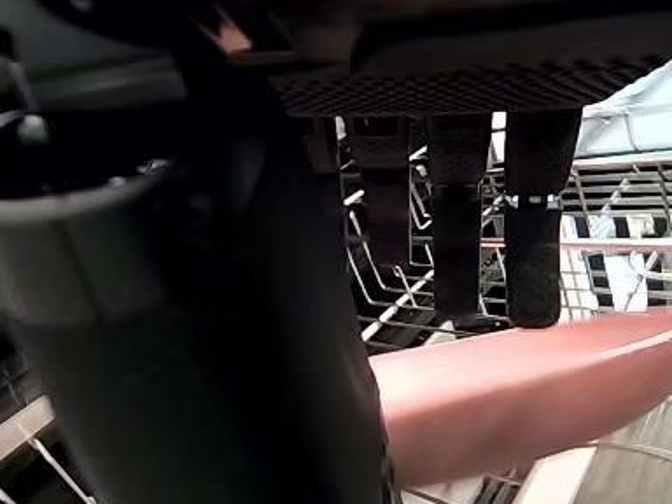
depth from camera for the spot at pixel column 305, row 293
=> 6.4 cm.
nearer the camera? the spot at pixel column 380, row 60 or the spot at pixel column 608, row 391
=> The spot at pixel column 380, row 60 is in front.
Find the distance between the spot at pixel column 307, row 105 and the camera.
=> Estimated at 7.3 cm.
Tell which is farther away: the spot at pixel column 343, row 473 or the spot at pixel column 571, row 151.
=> The spot at pixel column 571, row 151 is further.
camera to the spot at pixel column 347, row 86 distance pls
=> Close to 6.7 cm.
